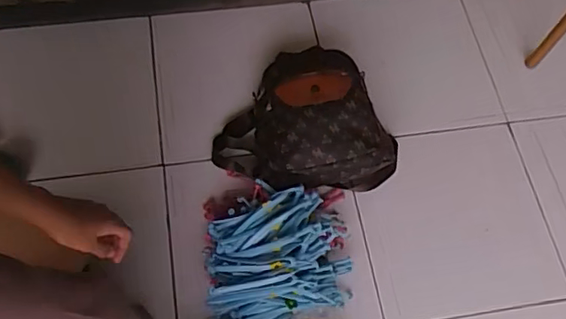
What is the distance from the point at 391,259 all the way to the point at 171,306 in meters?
0.444

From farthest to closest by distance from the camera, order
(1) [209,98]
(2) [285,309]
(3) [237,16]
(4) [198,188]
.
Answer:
(1) [209,98]
(3) [237,16]
(4) [198,188]
(2) [285,309]

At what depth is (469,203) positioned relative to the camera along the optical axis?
3.866 feet

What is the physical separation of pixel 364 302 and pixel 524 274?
1.106 ft

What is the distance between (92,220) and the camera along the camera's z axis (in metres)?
0.600

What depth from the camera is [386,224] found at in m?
1.141

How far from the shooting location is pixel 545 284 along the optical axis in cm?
111.2

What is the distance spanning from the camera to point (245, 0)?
124.6 cm

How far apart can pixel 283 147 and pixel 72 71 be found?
0.584 metres

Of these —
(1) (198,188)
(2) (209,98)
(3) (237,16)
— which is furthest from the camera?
(2) (209,98)

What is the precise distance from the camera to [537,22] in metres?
1.382

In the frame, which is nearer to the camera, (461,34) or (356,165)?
(356,165)

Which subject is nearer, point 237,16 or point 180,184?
point 180,184

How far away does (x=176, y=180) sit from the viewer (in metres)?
1.106

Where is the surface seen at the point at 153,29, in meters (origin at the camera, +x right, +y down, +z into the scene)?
(-0.306, -0.307, 1.251)

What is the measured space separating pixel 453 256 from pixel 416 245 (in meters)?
0.077

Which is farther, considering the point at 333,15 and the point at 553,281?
the point at 333,15

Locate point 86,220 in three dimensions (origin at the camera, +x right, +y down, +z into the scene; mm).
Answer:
(-218, 67, 591)

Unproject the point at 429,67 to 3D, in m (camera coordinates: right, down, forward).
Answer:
(0.378, -0.239, 1.404)

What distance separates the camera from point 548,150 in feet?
4.051

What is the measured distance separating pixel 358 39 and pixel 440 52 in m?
0.216

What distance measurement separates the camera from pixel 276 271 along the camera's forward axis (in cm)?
95.8

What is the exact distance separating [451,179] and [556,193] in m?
0.240
